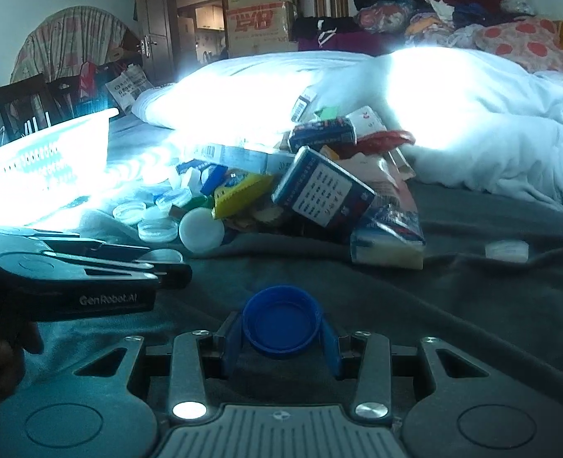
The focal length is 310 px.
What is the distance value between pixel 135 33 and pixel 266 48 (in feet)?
5.25

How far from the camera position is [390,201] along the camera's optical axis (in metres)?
0.29

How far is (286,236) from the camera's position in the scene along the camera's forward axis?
0.816 ft

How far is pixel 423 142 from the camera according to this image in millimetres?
361

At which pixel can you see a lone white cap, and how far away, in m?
[506, 250], 0.196 m

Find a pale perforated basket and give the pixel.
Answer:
(42, 156)

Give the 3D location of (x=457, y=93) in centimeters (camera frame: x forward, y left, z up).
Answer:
(36.6, -25.5, 20.2)

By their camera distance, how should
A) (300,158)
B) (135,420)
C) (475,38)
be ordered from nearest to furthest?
1. (135,420)
2. (300,158)
3. (475,38)

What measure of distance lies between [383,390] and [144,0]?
2857 mm

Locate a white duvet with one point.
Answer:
(466,114)

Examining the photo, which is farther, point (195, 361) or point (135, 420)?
point (195, 361)

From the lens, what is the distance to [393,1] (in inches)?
51.01

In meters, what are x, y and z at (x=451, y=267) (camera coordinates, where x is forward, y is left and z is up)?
(0.206, -0.128, -0.028)

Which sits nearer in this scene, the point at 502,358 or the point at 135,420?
the point at 135,420

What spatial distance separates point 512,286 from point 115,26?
300.8 centimetres

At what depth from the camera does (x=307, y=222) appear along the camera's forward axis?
0.873ft

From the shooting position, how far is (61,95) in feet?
5.29

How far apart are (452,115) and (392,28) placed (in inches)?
56.13

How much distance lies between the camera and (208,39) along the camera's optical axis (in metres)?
2.75

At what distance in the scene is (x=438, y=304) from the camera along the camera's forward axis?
178 millimetres

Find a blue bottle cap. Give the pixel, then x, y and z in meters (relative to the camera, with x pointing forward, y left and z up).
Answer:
(281, 325), at (0.129, 0.000, -0.042)
